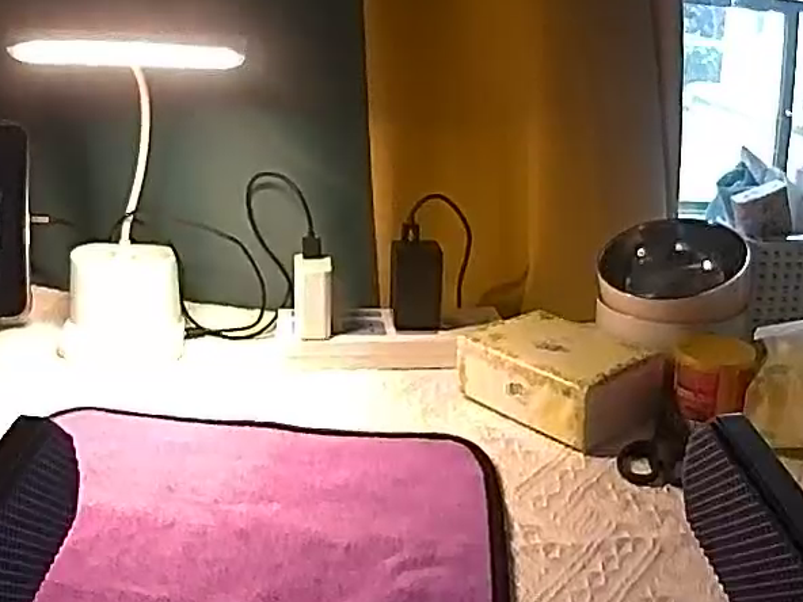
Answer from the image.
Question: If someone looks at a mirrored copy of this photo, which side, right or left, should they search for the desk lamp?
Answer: right

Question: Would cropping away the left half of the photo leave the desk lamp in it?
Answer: no

